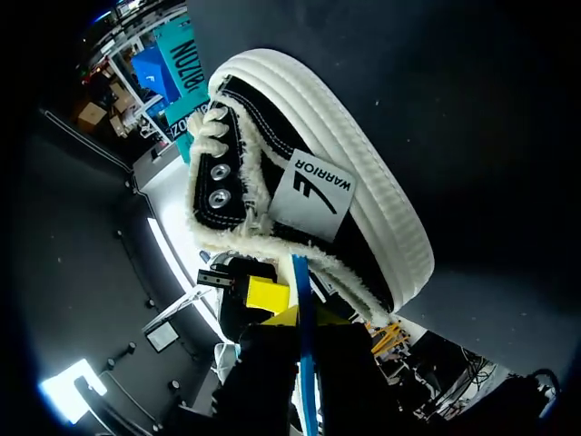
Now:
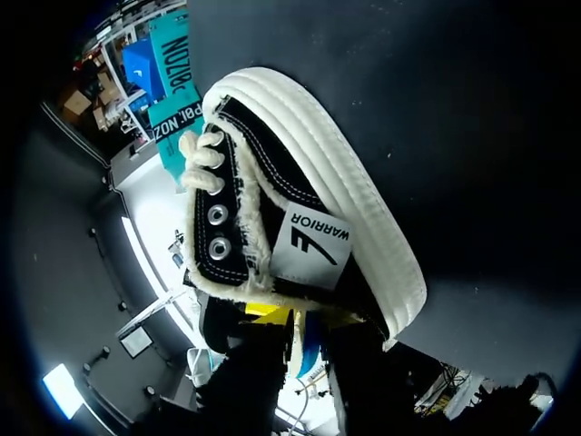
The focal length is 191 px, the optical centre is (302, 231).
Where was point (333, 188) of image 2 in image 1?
[329, 140]
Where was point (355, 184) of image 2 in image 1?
[352, 137]
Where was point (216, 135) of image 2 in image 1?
[220, 110]
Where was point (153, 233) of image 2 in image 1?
[180, 233]
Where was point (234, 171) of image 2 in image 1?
[238, 136]
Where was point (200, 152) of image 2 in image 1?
[206, 126]
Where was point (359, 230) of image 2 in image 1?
[359, 179]
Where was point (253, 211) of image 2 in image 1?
[255, 164]
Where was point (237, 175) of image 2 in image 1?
[240, 139]
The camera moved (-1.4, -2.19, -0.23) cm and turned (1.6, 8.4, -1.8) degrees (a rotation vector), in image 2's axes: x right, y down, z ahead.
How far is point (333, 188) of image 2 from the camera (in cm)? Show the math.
In image 1: (329, 140)
Lens distortion: too large to triangulate
Depth ≈ 9.4 cm
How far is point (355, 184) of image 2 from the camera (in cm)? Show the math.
In image 1: (352, 137)
Lens distortion: too large to triangulate
Depth ≈ 9.8 cm
